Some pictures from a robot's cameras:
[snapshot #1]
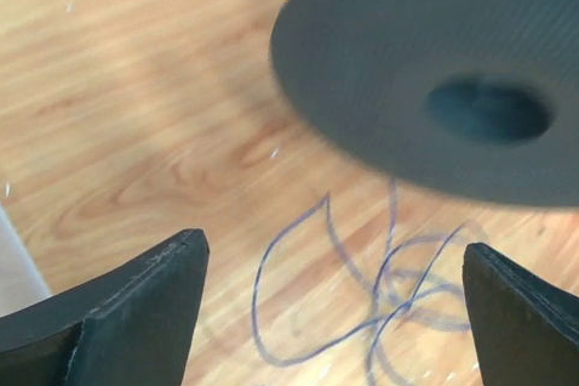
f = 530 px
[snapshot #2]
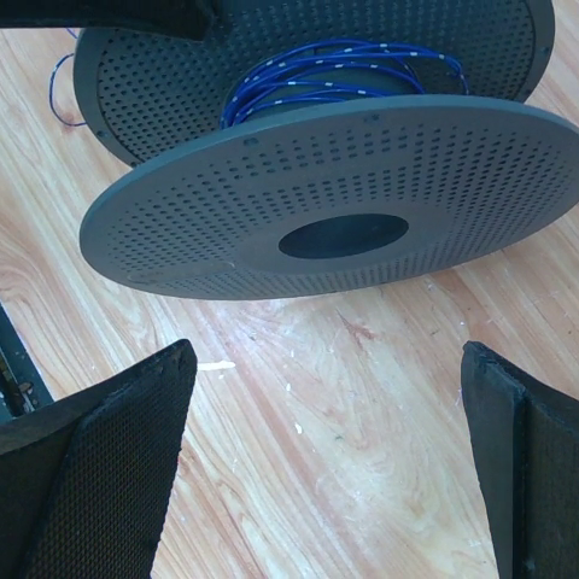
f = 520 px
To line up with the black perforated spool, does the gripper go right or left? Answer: Right.
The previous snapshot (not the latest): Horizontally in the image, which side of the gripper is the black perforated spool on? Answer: Right.
